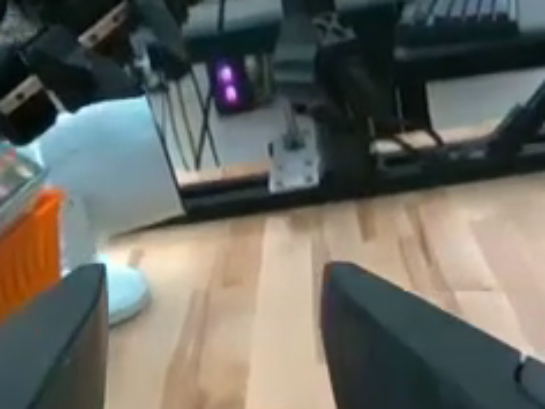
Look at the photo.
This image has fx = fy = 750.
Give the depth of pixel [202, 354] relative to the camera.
About 54.6 centimeters from the camera.

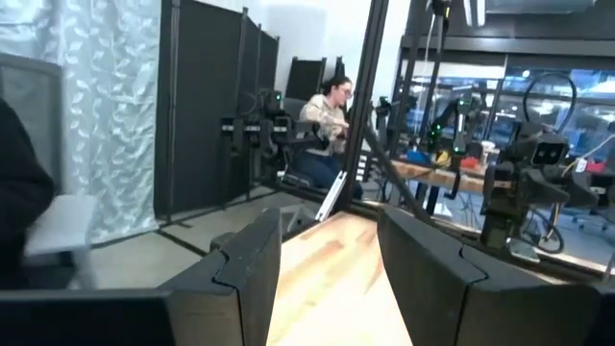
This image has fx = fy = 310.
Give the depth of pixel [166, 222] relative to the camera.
About 270.7 centimeters from the camera.

